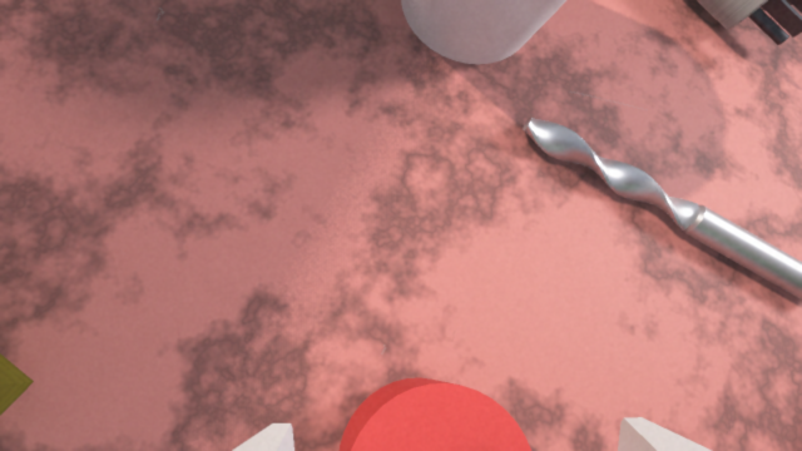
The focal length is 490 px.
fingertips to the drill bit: right: 8 cm, up: 3 cm, forward: 7 cm
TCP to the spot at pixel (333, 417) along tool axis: 3 cm
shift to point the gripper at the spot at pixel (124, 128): left: 10 cm, up: 6 cm
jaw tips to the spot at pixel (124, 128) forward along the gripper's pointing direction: 7 cm
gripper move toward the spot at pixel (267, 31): left: 6 cm, up: 9 cm, forward: 9 cm
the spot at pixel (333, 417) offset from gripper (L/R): left: 3 cm
